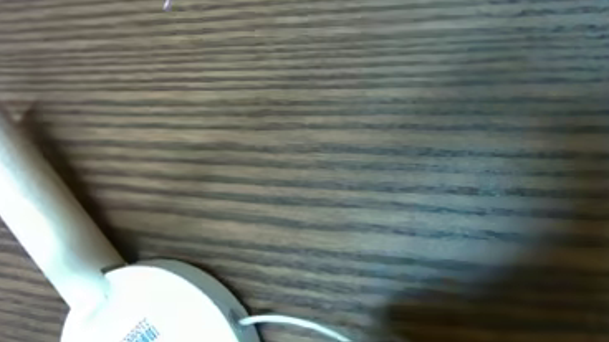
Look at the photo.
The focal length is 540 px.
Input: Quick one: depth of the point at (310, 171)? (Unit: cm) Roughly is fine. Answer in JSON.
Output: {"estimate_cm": 12}
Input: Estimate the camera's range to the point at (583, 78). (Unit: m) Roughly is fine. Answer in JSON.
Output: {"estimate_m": 0.09}
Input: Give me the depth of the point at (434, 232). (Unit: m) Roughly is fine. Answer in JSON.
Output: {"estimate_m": 0.11}
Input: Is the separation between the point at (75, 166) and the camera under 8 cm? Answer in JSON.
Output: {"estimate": false}
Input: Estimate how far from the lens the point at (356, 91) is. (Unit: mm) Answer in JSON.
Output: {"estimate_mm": 113}
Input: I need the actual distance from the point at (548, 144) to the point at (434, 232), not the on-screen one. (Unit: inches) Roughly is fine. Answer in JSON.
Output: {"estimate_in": 1}
